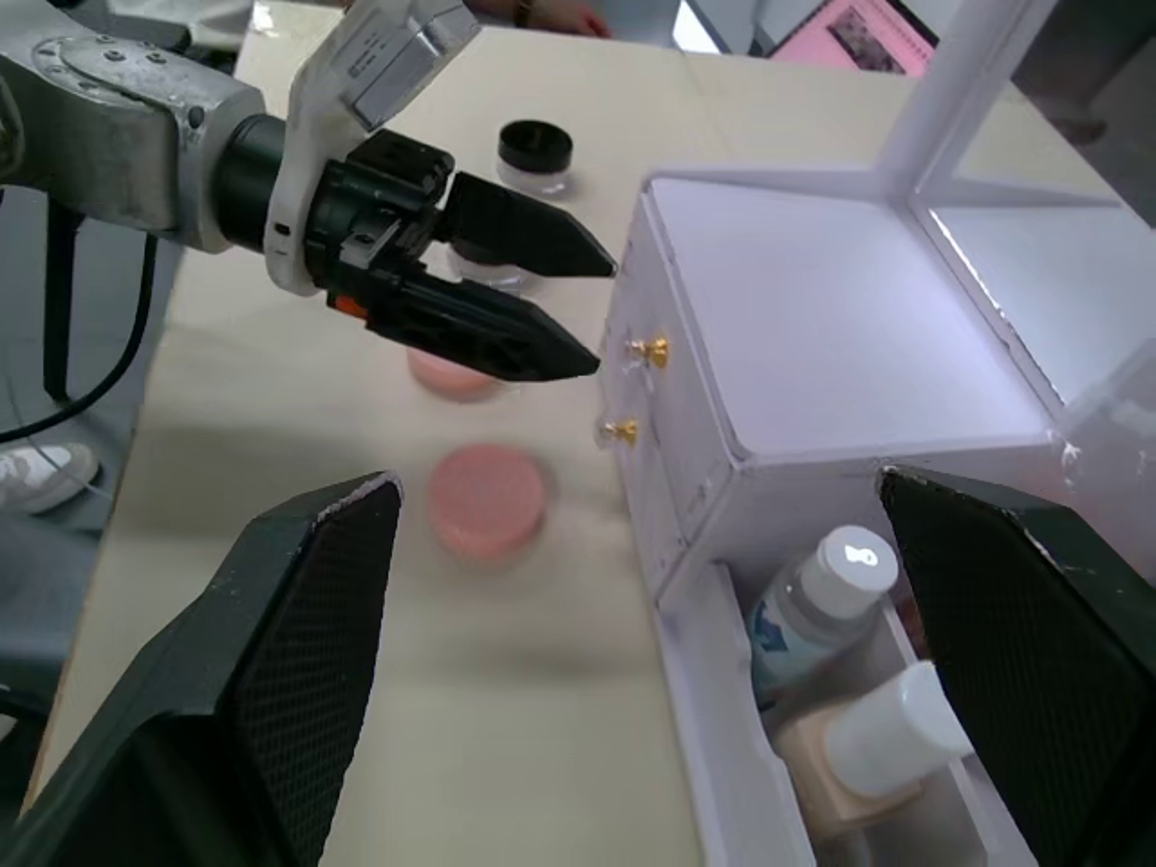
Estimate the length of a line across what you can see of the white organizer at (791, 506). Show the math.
Physical size ~ 16.1 cm
Endpoints: (637, 542), (1050, 448)
Size in the image = sqrt((1050 - 637)**2 + (542 - 448)**2) = 424 px
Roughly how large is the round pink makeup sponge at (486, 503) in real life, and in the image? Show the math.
Physical size ~ 5.3 cm
Endpoints: (428, 503), (544, 503)
Size in the image = 544 - 428 = 116 px
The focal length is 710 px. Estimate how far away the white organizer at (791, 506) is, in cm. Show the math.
Distance from the camera = focal length * physical size / size in the image = 710 * 16.1 / 424 = 27.0 cm
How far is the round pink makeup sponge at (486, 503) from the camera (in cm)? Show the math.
Distance from the camera = focal length * physical size / size in the image = 710 * 5.3 / 116 = 32.4 cm
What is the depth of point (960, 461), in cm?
23.7
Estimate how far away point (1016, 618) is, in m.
0.073
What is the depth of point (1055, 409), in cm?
25.2
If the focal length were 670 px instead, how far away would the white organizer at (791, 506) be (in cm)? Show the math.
Distance from the camera = focal length * physical size / size in the image = 670 * 16.1 / 424 = 25.4 cm
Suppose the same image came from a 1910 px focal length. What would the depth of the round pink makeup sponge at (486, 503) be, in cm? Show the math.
Distance from the camera = focal length * physical size / size in the image = 1910 * 5.3 / 116 = 87.3 cm
